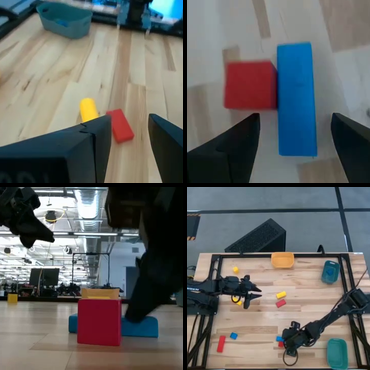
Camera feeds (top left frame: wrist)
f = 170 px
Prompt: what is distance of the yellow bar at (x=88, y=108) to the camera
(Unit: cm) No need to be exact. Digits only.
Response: 29

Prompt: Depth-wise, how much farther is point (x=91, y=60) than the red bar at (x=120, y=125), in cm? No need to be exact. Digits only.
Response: 16

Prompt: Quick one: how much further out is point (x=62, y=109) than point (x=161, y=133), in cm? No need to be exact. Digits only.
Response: 25

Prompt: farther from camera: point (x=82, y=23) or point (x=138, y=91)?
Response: point (x=82, y=23)

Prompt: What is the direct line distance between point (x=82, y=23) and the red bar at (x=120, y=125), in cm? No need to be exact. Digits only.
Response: 33

